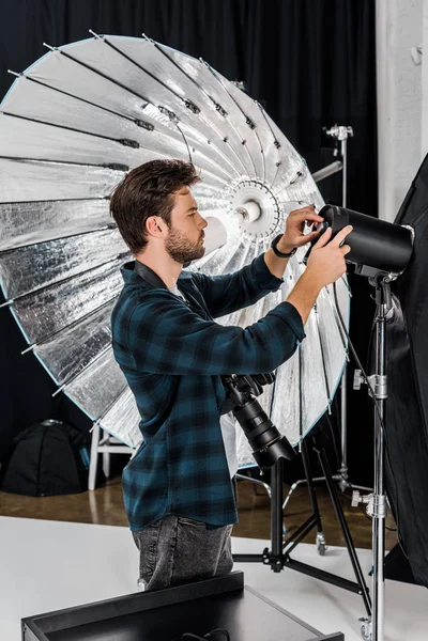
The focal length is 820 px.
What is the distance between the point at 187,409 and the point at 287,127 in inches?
105

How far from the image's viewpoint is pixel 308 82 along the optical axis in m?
4.01

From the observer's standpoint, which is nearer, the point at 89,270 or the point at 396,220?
the point at 396,220

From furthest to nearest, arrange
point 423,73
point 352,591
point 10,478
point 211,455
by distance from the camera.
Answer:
point 10,478 > point 423,73 > point 352,591 > point 211,455

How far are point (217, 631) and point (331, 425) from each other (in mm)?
1864

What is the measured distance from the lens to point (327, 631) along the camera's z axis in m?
2.43

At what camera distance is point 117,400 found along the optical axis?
6.67 ft

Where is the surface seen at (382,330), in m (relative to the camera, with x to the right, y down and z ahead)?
(0.35, 0.02, 1.72)

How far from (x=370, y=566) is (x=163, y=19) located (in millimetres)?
2827

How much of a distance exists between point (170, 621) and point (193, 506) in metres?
0.34

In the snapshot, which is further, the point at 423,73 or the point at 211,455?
the point at 423,73

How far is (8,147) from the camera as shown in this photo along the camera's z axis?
1.99m

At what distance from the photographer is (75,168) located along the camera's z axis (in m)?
2.03

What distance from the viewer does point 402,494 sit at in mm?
1764

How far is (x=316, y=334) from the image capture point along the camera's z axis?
2064 mm

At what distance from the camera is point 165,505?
5.26 feet

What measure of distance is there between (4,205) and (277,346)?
928 mm

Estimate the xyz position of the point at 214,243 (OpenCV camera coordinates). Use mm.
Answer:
(1, -174, 1835)

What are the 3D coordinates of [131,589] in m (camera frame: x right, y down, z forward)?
(-0.28, 0.91, 2.76)

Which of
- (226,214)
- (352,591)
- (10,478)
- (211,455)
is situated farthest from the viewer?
(10,478)

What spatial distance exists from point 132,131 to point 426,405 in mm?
959

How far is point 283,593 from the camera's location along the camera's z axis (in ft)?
8.86
